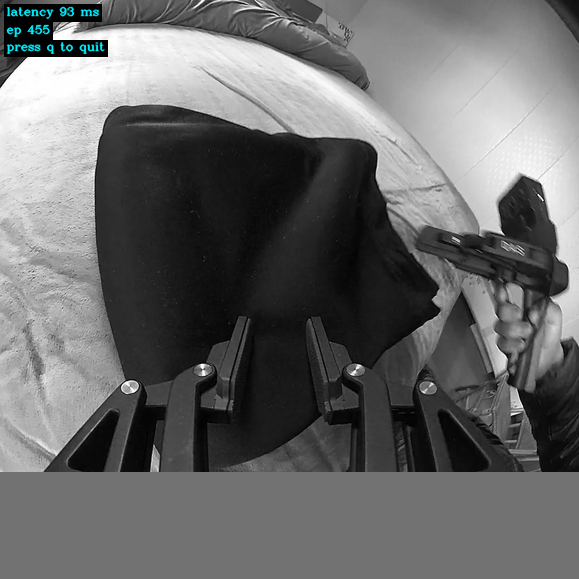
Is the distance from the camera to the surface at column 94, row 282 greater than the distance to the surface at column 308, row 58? no
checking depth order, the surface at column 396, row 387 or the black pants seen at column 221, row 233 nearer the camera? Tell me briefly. The surface at column 396, row 387 is closer.
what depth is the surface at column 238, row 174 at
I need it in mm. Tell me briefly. Looks like 167 mm.
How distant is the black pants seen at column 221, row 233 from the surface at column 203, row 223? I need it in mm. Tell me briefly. Around 12 mm.
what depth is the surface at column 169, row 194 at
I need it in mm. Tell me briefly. 133 mm.
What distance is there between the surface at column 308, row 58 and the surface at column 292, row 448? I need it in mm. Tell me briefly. Somewhere around 1388 mm.
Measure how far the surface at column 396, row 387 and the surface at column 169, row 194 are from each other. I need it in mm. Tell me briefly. I get 149 mm.
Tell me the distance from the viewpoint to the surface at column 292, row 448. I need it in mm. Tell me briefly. It's about 120 mm away.
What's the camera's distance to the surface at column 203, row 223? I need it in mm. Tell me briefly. It's roughly 140 mm from the lens.
